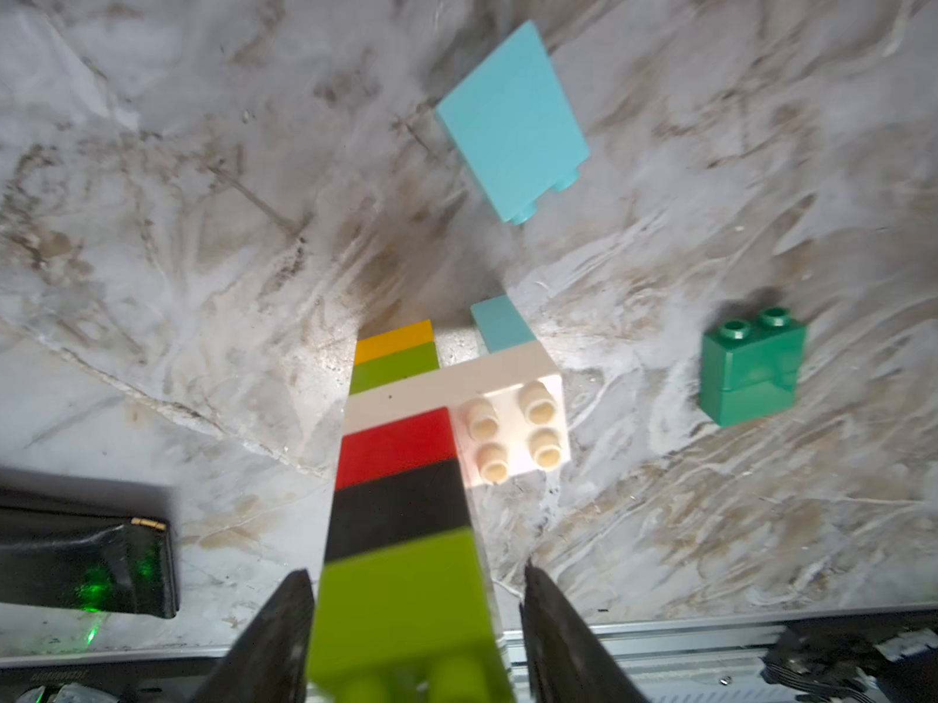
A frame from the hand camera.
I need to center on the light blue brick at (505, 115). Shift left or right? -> right
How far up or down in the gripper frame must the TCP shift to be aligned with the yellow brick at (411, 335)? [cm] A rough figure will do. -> up: 3
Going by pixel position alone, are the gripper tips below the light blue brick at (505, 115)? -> Yes
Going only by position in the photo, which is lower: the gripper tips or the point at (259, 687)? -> The point at (259, 687)
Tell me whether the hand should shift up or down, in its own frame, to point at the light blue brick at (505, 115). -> up
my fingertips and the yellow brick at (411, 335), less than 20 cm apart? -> Yes
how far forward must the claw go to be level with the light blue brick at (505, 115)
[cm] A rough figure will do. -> 8
